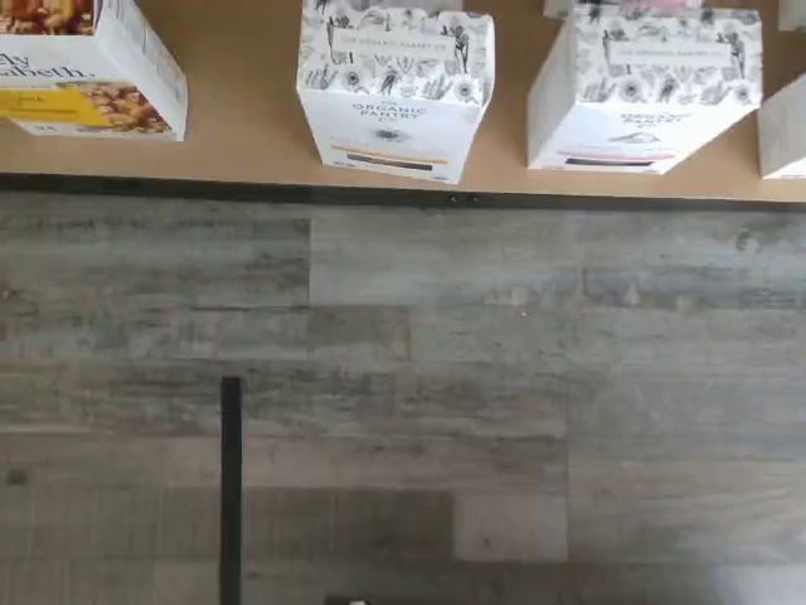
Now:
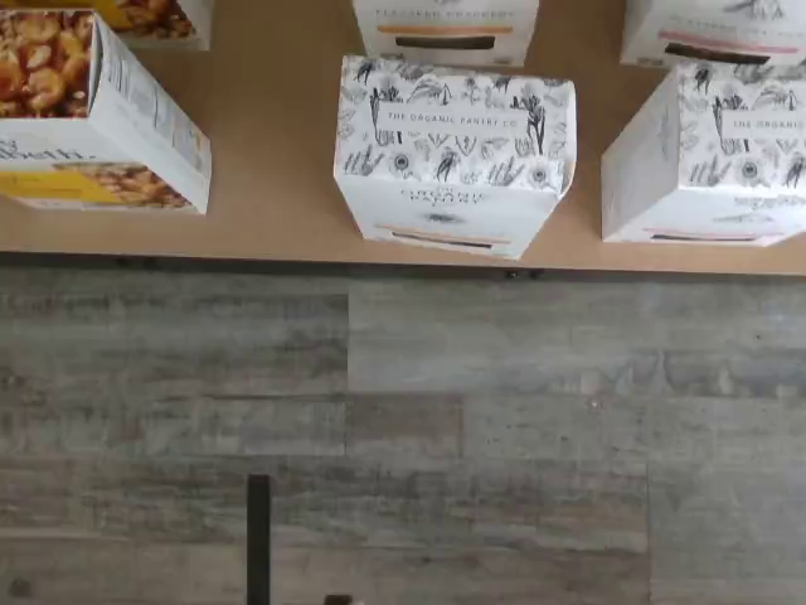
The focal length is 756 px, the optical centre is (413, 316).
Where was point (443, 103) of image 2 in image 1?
[387, 30]
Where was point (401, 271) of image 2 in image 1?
[356, 199]
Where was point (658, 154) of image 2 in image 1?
[563, 80]
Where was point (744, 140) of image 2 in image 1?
[627, 65]
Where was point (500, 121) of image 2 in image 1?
[433, 45]
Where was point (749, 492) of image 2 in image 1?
[653, 387]
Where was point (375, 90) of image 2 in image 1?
[331, 18]
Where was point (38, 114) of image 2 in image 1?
[51, 31]
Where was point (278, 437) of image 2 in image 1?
[248, 344]
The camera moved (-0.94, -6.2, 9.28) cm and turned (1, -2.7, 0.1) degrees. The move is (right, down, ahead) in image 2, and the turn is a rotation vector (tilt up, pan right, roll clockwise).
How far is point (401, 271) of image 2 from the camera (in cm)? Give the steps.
Match in image 1: (356, 199)
Lens distortion: small
With the camera's turn undone = (356, 199) rotated by (-1, 2.7, -0.1) degrees = (392, 213)
Shift in y = 213 - 271 = -58 px
Pixels from centre = 213 - 316 = -103 px
Depth = (focal length * move down - pixels from centre * move ahead) / shift = (756 * (-6.2) - (-103) * 9.28) / (-58) = (-4687.2 - (-955.84)) / (-58) = -3731.36 / (-58) = 64.3 cm
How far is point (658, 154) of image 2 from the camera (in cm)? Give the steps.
Match in image 1: (563, 80)
Lens distortion: small
With the camera's turn undone = (563, 80) rotated by (-1, 2.7, -0.1) degrees = (599, 92)
Shift in y = 92 - 154 = -62 px
Pixels from centre = 92 - 316 = -224 px
Depth = (focal length * move down - pixels from centre * move ahead) / shift = (756 * (-6.2) - (-224) * 9.28) / (-62) = (-4687.2 - (-2078.72)) / (-62) = -2608.48 / (-62) = 42.1 cm
